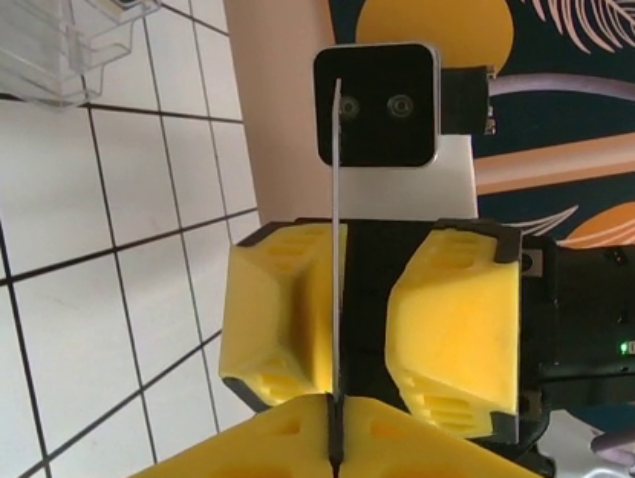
Question: Check if the surface at (367, 357) is closer to camera than the surface at (289, 62).
Answer: yes

Question: How much distance separates the camera from the surface at (170, 163)? Give it in millimeters.
Answer: 512 mm

Question: depth check: the surface at (383, 451) beyond the surface at (510, 13)?
Answer: no

Question: Compute the depth of the surface at (227, 210) in camera coordinates. Give it in millimeters.
Answer: 615 mm

Question: Can you tell how far the surface at (595, 132) is from the camera? Give it in millimeters.
Answer: 663 mm

Question: I'd like to know the distance between the surface at (289, 62) and the surface at (227, 210). Give it in millimeters.
Answer: 228 mm

